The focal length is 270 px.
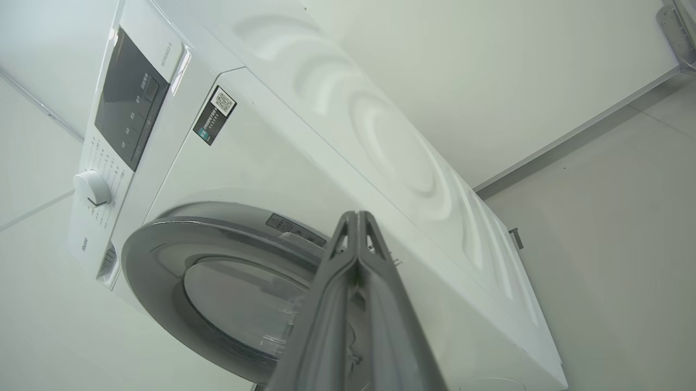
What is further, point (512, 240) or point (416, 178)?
point (512, 240)

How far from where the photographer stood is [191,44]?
0.807ft

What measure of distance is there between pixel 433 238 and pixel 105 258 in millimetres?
584

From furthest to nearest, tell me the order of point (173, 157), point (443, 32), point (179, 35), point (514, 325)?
point (443, 32) > point (514, 325) > point (173, 157) > point (179, 35)

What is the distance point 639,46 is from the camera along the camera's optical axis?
0.56m

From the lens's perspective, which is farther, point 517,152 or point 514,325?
point 517,152

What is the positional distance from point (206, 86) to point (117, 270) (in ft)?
1.49

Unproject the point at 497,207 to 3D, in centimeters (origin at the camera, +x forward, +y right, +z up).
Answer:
(91.4, 51.7, 2.1)

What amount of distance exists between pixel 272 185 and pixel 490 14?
2.225 feet

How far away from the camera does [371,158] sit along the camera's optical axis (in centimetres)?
38.0

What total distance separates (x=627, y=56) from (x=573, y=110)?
14.7 centimetres

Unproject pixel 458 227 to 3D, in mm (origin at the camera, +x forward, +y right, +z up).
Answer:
(479, 199, -25)

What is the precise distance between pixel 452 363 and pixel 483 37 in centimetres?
71.8

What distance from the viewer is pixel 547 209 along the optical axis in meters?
0.75

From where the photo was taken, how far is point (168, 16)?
0.24m

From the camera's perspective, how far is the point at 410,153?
0.53 metres

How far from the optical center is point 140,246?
364mm

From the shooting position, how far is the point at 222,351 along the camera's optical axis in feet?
1.82

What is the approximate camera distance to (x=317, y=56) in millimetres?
457

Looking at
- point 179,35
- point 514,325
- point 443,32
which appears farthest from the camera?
point 443,32

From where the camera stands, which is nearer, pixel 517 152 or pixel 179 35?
pixel 179 35

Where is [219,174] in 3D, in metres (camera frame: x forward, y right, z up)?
(0.314, -0.150, 0.047)

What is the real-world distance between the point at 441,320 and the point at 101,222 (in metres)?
0.56
